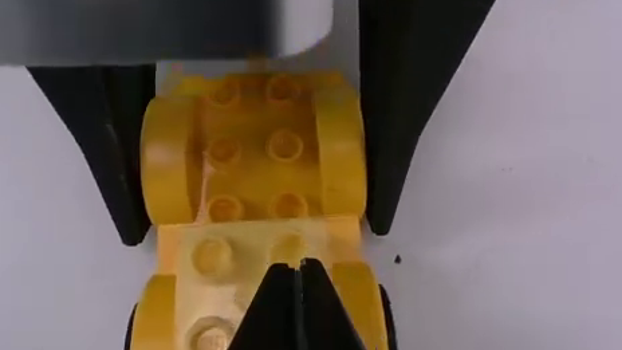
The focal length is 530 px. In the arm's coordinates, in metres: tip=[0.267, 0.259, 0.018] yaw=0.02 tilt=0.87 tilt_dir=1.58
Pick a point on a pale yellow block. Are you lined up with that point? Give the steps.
Pale yellow block: pixel (251, 268)
Where the gripper would land if lowered straight down: (294, 306)
Offset right in the image ≈ -0.010 m
Offset up in the image ≈ 0.007 m
Image right, in the arm's axes = (cos(yaw), sin(yaw)) = (cos(0.02), sin(0.02)) = (1.000, 0.020)
Image up, in the arm's axes = (-sin(yaw), cos(yaw)) = (-0.020, 1.000)
Move = offset right · image right + offset up · image up = -0.010 · (1.000, 0.020) + 0.007 · (-0.020, 1.000) = (-0.010, 0.007) m
Goal = tip + move = (0.267, 0.259) + (-0.010, 0.007) = (0.257, 0.266) m
Length of the move = √((-0.010)² + 0.007²) = 0.012 m
Lined up (within 0.02 m)? 0.012 < 0.02, so yes
